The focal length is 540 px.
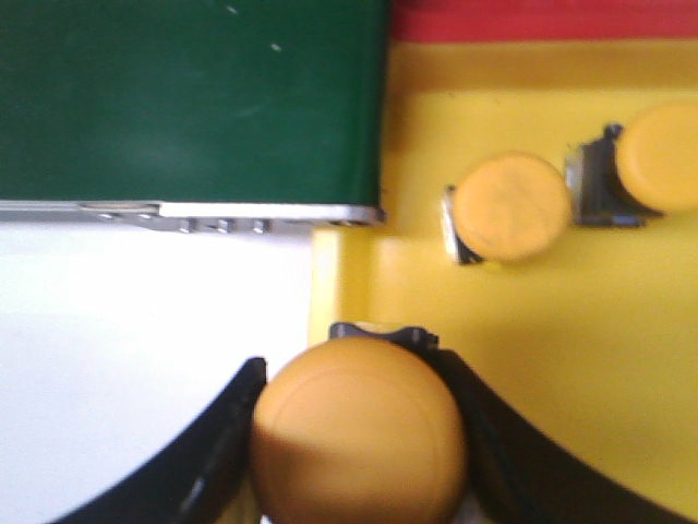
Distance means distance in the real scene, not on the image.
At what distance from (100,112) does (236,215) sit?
65 mm

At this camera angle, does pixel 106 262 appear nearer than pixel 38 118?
No

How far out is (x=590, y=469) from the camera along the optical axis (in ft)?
0.23

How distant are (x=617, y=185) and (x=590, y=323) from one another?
7.6 cm

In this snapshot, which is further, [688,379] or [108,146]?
[688,379]

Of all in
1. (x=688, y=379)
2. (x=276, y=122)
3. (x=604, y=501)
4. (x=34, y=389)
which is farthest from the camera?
(x=34, y=389)

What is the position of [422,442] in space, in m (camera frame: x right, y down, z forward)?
(0.012, 0.030, 0.083)

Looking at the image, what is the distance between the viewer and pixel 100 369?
268 mm

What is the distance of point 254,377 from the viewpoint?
10.1 centimetres

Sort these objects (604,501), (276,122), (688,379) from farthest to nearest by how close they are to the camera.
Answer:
(688,379)
(276,122)
(604,501)

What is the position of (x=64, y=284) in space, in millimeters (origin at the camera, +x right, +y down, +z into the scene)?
(-142, 18, 274)

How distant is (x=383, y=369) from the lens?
88mm

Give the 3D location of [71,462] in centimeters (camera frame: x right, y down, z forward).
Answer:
(-13.5, 10.4, 26.6)

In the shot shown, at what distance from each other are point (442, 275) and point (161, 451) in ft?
0.62

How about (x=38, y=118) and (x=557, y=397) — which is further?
(x=557, y=397)

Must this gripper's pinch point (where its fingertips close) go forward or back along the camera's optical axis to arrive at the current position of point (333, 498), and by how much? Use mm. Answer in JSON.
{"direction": "back", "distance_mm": 35}

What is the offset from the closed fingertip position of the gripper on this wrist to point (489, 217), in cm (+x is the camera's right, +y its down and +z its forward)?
(4.4, -4.2, 6.0)

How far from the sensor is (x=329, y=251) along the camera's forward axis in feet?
0.75

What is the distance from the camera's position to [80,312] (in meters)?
0.27

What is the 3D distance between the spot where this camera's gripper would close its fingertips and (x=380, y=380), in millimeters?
32

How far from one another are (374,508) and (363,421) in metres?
0.01

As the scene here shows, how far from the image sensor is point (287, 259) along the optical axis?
0.26 meters

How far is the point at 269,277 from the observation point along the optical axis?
26.4cm

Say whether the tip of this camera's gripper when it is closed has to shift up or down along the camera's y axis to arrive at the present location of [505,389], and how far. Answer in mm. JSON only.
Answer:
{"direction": "down", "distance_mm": 32}

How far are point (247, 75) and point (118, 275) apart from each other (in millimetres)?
132

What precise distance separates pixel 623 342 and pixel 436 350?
169 mm

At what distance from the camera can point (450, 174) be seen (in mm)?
255
